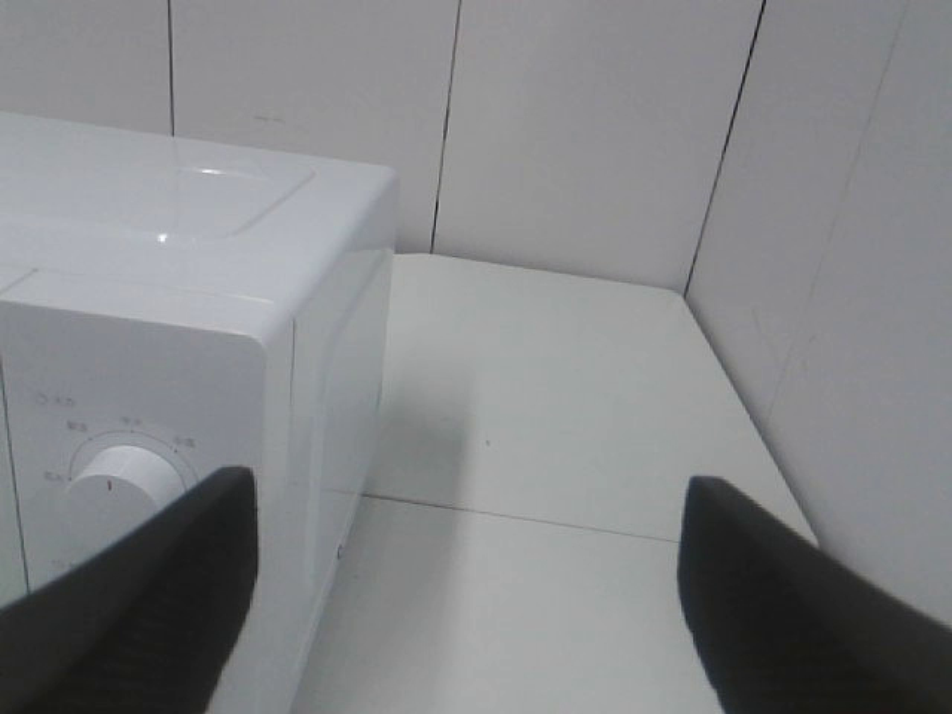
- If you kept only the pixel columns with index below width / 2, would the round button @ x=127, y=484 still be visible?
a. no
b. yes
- b.
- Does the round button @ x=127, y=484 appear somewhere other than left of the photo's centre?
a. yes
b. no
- b.
